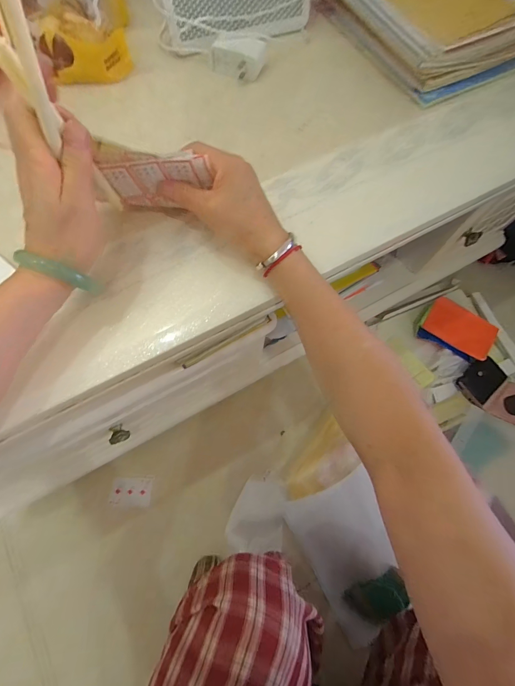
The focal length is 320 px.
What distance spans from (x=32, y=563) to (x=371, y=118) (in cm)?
95.6

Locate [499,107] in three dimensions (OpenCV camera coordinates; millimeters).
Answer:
(322, -314, 419)

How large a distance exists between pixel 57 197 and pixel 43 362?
14.7 centimetres

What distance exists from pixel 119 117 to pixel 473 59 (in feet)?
1.517

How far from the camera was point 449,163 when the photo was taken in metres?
0.390

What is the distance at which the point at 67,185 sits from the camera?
0.236 m

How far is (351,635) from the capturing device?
1.873 ft

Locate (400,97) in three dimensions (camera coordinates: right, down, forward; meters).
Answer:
(0.186, -0.320, 0.410)

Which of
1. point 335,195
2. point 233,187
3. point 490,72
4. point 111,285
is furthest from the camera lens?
point 490,72

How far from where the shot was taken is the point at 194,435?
0.694 metres

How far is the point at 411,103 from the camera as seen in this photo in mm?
411

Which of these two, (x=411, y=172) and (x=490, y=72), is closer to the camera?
(x=411, y=172)

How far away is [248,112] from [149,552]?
0.786 metres

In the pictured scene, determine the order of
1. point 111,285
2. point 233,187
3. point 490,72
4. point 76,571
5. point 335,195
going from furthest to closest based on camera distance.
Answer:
point 76,571
point 490,72
point 335,195
point 111,285
point 233,187

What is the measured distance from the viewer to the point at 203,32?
430 mm

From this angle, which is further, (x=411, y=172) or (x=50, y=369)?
(x=411, y=172)

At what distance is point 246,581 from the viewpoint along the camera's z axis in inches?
11.83

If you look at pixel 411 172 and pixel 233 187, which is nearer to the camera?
pixel 233 187

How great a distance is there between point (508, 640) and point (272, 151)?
46.7 centimetres

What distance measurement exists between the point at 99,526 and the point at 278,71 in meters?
0.838

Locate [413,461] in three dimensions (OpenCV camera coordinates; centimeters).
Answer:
(11.5, 8.7, 23.1)

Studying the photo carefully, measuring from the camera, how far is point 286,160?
1.251 feet

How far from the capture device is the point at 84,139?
242 millimetres
